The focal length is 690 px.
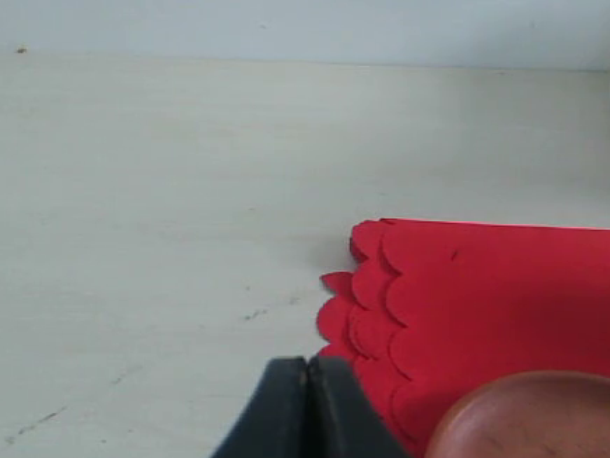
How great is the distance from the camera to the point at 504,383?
310 mm

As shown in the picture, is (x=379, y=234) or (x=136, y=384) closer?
(x=136, y=384)

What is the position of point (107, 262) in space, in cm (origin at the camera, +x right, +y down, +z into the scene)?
(-11.5, 2.0, 40.2)

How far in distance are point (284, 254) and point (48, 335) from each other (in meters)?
0.138

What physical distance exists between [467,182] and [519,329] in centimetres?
14.7

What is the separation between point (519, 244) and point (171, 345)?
21.7 cm

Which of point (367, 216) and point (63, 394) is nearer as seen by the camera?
point (63, 394)

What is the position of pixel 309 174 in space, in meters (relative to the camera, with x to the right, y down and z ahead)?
(0.003, -0.039, 0.487)

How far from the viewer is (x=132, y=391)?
0.327 meters

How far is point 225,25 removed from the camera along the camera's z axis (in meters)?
0.619

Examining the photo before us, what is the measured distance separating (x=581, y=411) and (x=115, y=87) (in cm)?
44.4

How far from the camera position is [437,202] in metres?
0.464

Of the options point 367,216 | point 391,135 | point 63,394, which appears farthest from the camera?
point 391,135

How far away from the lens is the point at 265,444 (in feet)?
0.283

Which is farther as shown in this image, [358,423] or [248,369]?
[248,369]

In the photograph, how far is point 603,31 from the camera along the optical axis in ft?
2.035

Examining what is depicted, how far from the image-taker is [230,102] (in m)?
0.571

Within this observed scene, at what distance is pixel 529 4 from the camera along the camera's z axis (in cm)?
60.6

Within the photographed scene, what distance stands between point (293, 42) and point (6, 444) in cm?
43.6

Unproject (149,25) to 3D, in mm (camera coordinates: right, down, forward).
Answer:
(-140, -183, 621)

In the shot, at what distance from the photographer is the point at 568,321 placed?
37.2 centimetres

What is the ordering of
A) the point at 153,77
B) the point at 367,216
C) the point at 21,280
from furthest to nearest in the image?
the point at 153,77
the point at 367,216
the point at 21,280

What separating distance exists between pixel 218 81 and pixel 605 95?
13.25 inches
